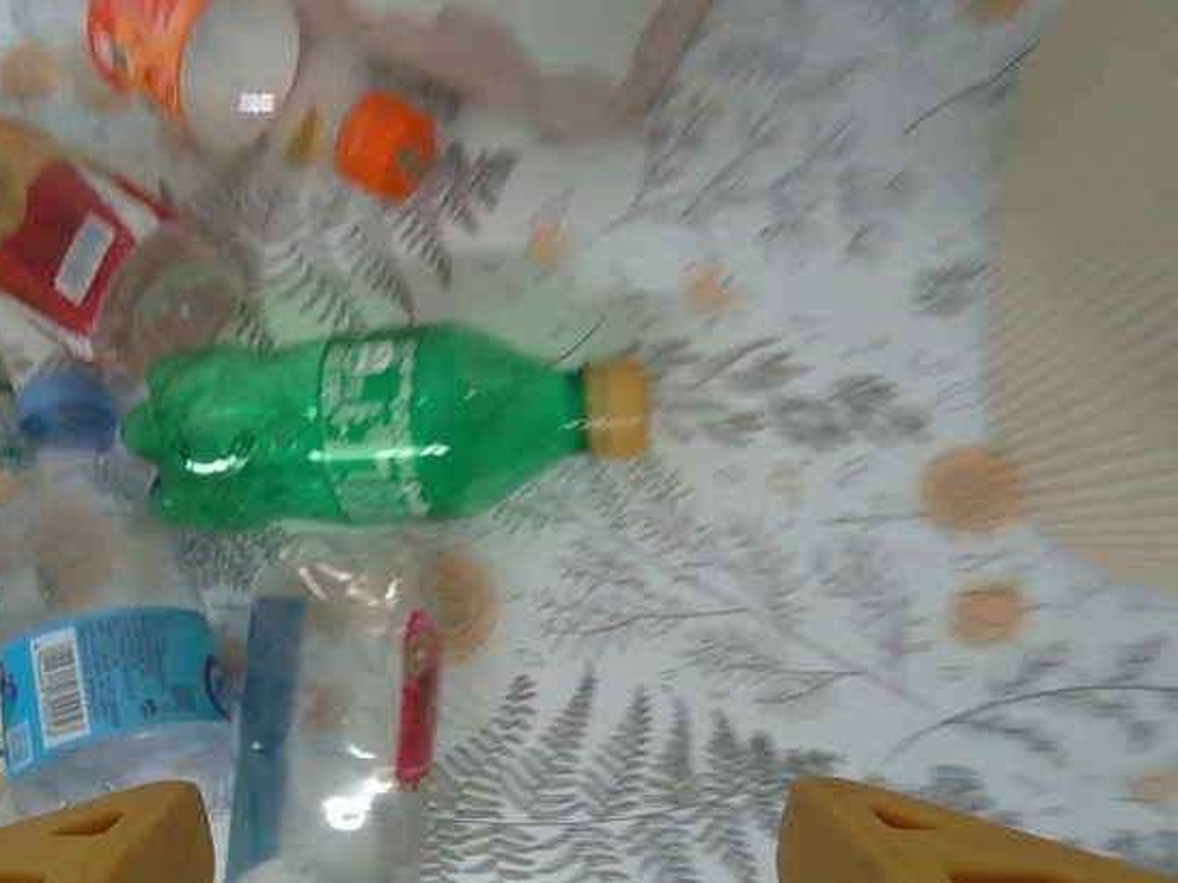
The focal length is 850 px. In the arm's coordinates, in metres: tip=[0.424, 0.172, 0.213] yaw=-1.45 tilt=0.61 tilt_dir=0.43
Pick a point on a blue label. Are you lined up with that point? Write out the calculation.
Blue label: at (85, 679)
Going straight down, the gripper lands at: (614, 684)
Offset right in the picture ≈ -0.149 m
Offset up in the picture ≈ 0.004 m
Picture right, in the arm's axes = (cos(yaw), sin(yaw)) = (cos(-1.45), sin(-1.45)) = (0.121, -0.993)
Picture up, in the arm's axes = (-sin(yaw), cos(yaw)) = (0.993, 0.121)
Move = offset right * picture right + offset up * picture up = -0.149 * (0.121, -0.993) + 0.004 * (0.993, 0.121) = (-0.014, 0.148) m
Target = tip + move = (0.424, 0.172) + (-0.014, 0.148) = (0.410, 0.320) m
Length of the move = sqrt((-0.014)^2 + 0.148^2) = 0.149 m
Lined up (within 0.02 m)? 0.149 >= 0.02, so no
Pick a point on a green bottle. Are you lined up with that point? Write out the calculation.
Green bottle: at (405, 421)
Going straight down, the gripper lands at: (614, 684)
Offset right in the picture ≈ -0.052 m
Offset up in the picture ≈ 0.077 m
Picture right, in the arm's axes = (cos(yaw), sin(yaw)) = (cos(-1.45), sin(-1.45)) = (0.121, -0.993)
Picture up, in the arm's axes = (-sin(yaw), cos(yaw)) = (0.993, 0.121)
Move = offset right * picture right + offset up * picture up = -0.052 * (0.121, -0.993) + 0.077 * (0.993, 0.121) = (0.070, 0.061) m
Target = tip + move = (0.424, 0.172) + (0.070, 0.061) = (0.494, 0.233) m
Length of the move = sqrt(0.070^2 + 0.061^2) = 0.093 m
Lined up (within 0.02 m)? 0.093 >= 0.02, so no
